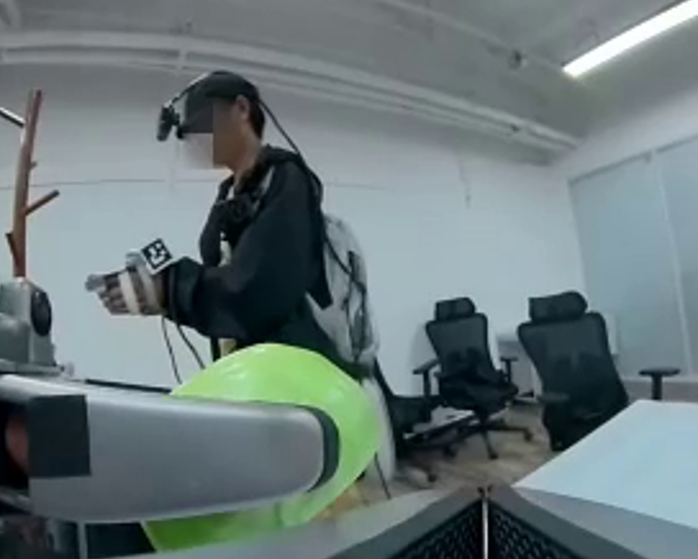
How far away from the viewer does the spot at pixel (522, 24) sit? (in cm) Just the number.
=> 291.3
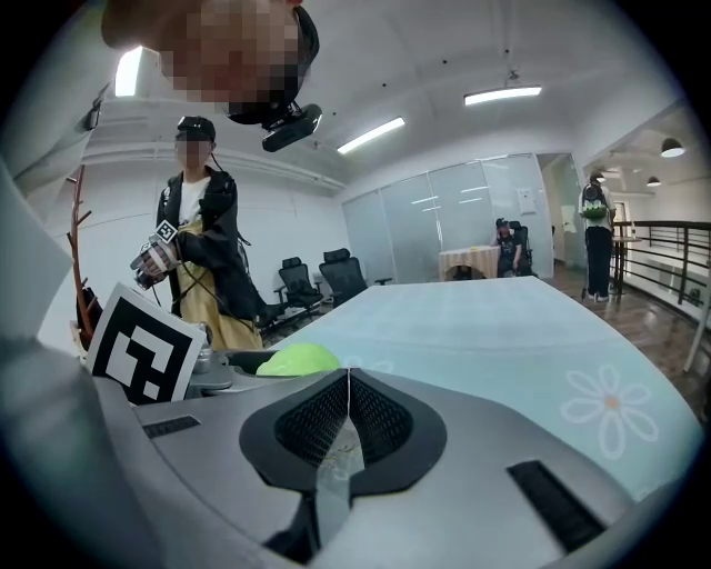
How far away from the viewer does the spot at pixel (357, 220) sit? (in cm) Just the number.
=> 367.5
